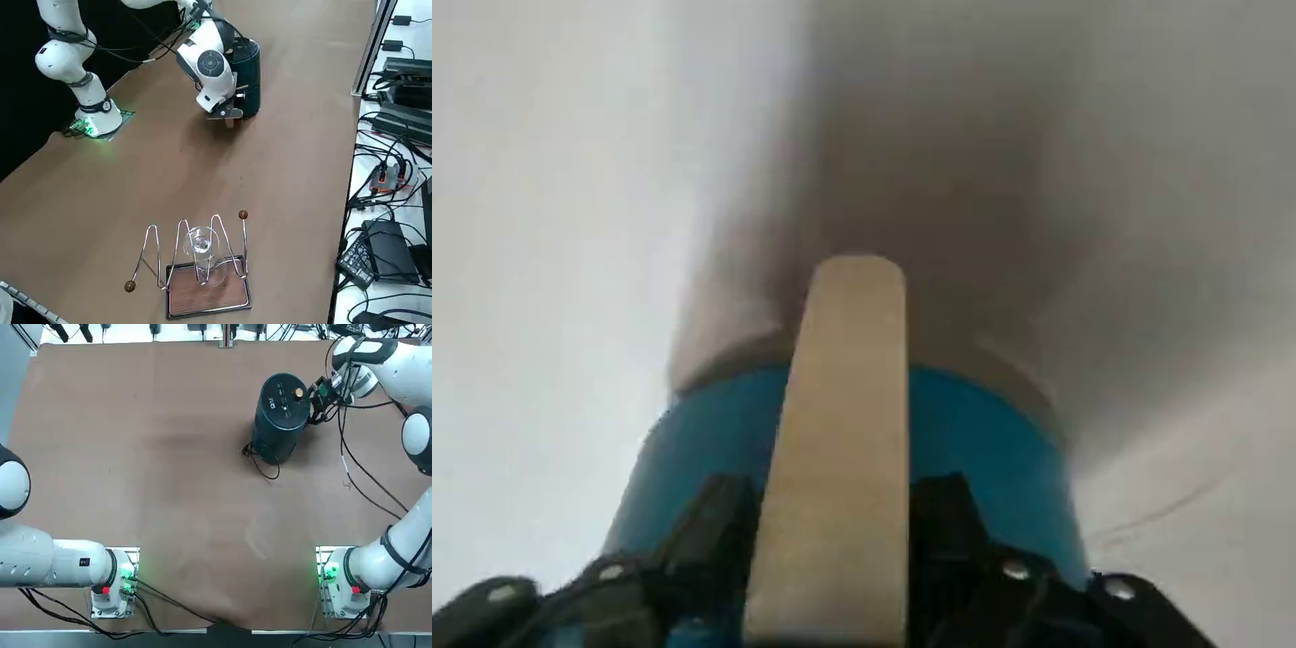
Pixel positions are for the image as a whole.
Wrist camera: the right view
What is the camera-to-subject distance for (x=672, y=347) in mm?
244

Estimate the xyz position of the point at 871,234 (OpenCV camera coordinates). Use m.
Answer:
(0.001, -0.036, 0.198)

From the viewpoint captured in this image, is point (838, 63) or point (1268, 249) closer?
point (838, 63)

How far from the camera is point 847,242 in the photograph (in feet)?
0.659

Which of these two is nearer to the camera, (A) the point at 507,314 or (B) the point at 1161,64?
(B) the point at 1161,64

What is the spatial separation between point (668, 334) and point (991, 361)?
0.487 feet

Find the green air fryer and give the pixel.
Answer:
(986, 447)

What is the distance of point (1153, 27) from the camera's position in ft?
0.482

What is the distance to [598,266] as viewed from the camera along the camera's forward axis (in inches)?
8.42

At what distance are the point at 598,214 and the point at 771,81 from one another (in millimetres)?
87

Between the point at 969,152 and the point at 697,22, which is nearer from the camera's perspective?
the point at 697,22

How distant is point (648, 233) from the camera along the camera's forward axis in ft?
0.663

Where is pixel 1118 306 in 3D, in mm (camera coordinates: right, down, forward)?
(104, -9, 216)

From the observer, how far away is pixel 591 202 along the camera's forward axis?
193 millimetres

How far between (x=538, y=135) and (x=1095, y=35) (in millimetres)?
181

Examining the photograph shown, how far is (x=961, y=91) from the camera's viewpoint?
16.1 centimetres

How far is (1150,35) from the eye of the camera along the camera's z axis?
0.148m

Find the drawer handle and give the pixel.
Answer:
(844, 405)

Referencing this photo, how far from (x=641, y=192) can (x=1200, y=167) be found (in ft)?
0.640
